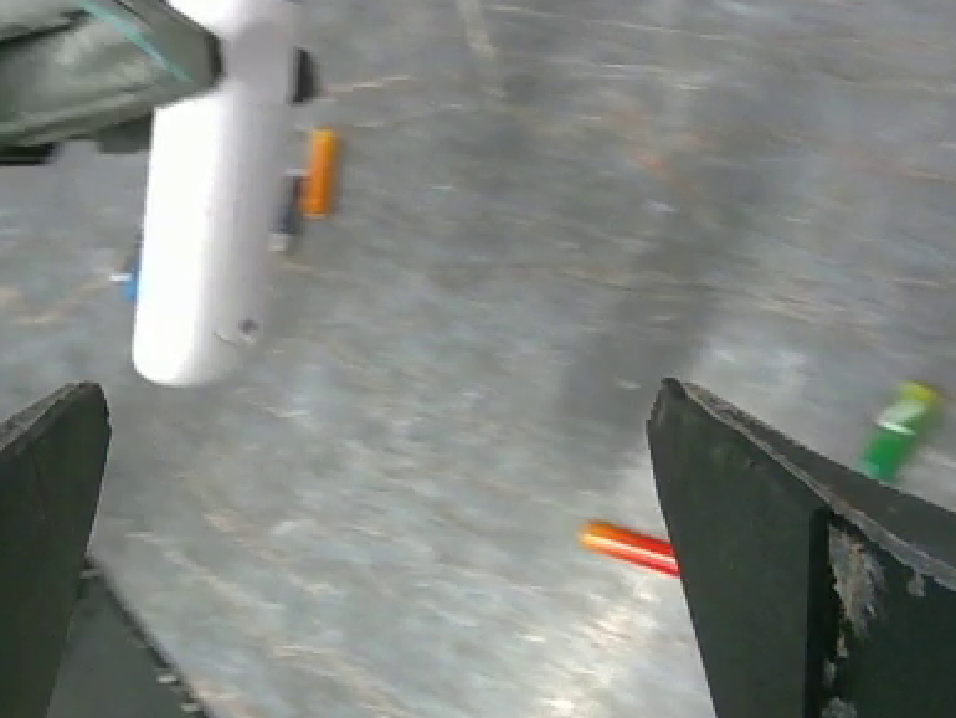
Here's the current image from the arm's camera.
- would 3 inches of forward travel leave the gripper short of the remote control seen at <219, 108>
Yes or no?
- Yes.
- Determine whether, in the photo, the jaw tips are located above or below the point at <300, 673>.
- Above.
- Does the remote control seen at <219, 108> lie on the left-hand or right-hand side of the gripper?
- Left.
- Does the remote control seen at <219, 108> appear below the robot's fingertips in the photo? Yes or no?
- No.
